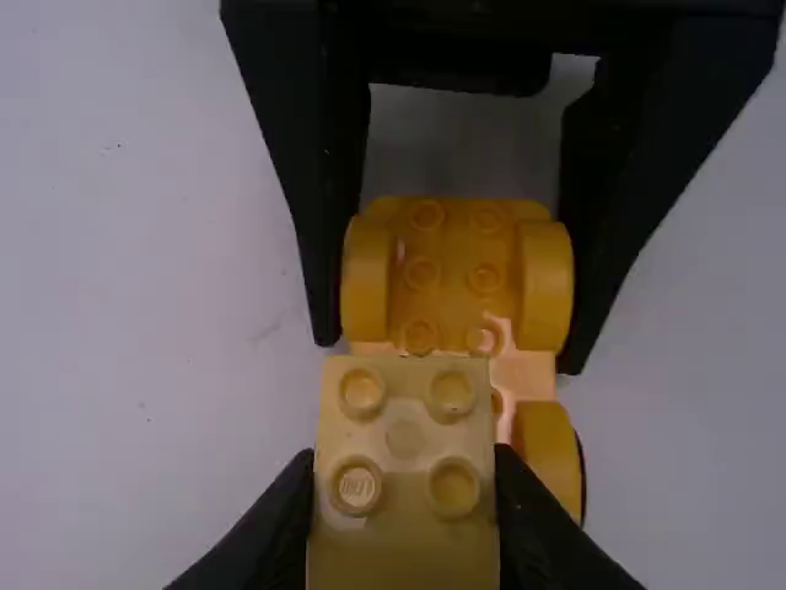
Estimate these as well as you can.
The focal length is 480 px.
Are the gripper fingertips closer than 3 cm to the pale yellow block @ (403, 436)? yes
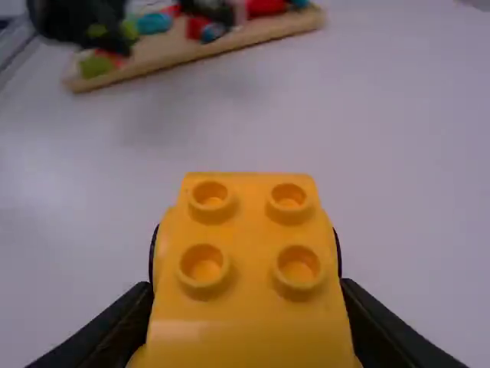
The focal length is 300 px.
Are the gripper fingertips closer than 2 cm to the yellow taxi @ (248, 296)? no
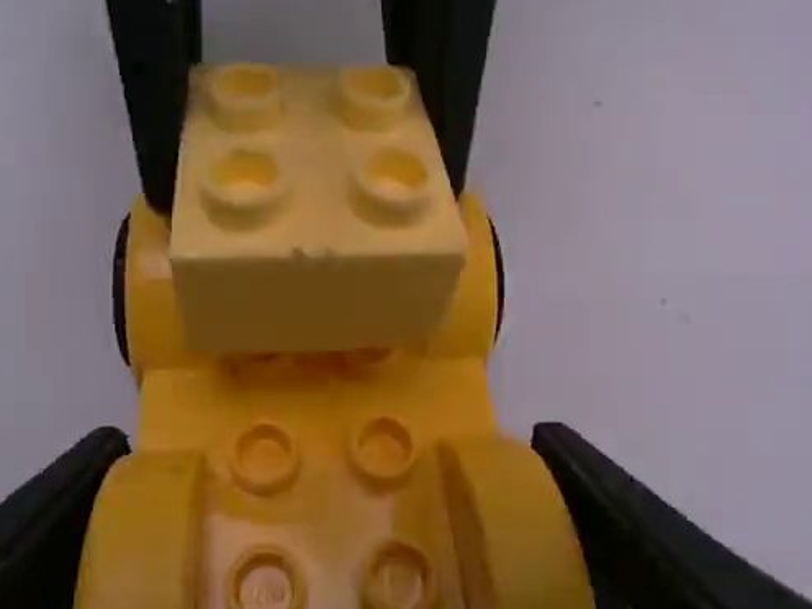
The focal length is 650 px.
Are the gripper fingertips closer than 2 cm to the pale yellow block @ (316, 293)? no
